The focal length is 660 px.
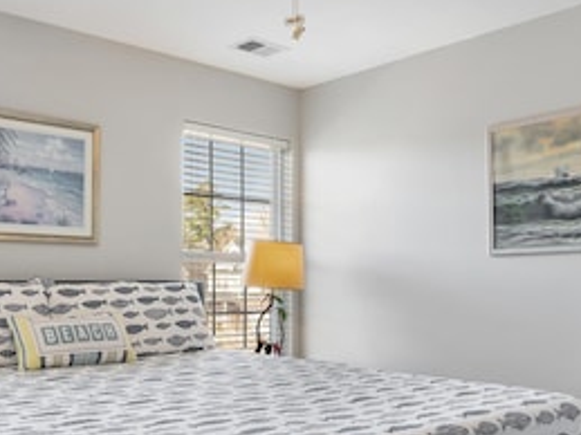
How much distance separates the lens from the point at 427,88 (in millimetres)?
4299

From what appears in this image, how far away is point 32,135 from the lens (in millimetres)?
3420

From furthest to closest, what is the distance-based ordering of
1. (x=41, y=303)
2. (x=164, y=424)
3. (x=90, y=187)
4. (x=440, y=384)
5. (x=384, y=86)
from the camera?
(x=384, y=86) > (x=90, y=187) > (x=41, y=303) > (x=440, y=384) > (x=164, y=424)

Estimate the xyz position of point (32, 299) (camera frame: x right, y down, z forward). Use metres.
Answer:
(-1.24, 0.39, 2.98)

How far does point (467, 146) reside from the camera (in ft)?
13.4

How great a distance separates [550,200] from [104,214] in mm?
2399

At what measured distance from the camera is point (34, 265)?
3.39 m

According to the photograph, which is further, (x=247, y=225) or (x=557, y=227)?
(x=247, y=225)

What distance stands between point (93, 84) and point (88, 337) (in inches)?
62.3

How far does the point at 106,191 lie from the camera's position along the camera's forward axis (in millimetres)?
3752

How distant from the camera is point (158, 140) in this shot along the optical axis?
13.3ft

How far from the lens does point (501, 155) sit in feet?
12.9

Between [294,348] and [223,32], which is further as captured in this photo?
[294,348]

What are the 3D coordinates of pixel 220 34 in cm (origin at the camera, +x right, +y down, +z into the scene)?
(-42, -102, 385)

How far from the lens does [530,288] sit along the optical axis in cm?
376

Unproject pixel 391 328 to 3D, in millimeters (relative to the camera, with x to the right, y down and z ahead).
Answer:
(612, 719, 4295)

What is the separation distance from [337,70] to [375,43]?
527mm

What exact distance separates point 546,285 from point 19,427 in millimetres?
2938

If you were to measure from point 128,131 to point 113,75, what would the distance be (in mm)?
331

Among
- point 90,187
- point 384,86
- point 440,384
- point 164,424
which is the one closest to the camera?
point 164,424

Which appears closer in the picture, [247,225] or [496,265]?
[496,265]

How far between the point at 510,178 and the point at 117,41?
233cm

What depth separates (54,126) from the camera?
11.5 feet
